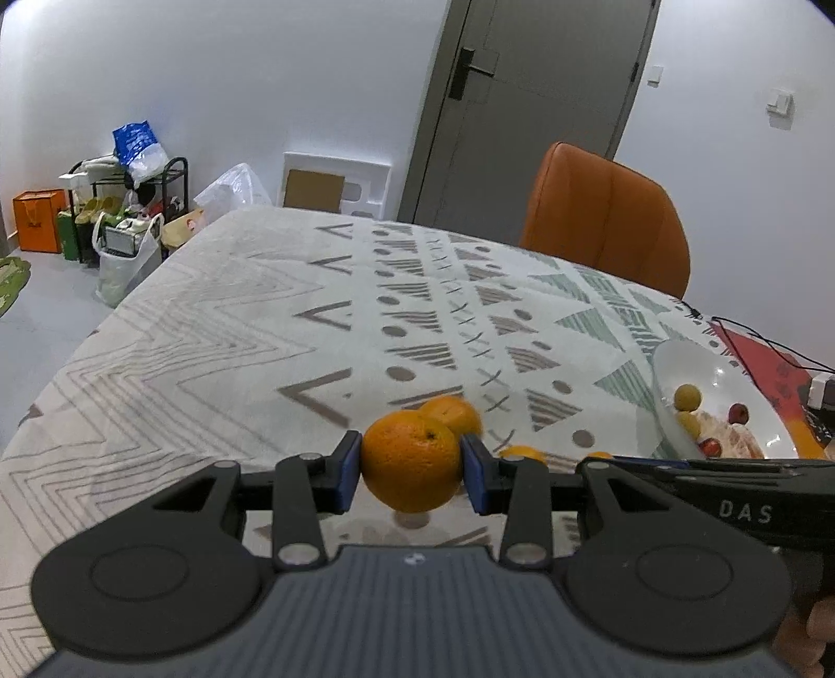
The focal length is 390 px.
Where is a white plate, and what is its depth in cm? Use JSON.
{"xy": [677, 361], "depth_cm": 30.8}
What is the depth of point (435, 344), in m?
0.281
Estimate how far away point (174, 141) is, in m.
1.305
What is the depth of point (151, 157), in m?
1.222
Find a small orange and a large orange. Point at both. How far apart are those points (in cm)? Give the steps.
Small orange: at (450, 410), depth ~ 19.7 cm
Large orange: at (410, 457), depth ~ 13.2 cm
Offset in the image plane ~ 2.1 cm
Depth offset = 19.7 - 13.2 = 6.5 cm
Total distance = sqrt(offset in the image plane**2 + depth offset**2) = sqrt(2.1**2 + 6.5**2) = 6.8 cm
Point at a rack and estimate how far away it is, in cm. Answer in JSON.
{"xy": [172, 172], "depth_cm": 133.8}
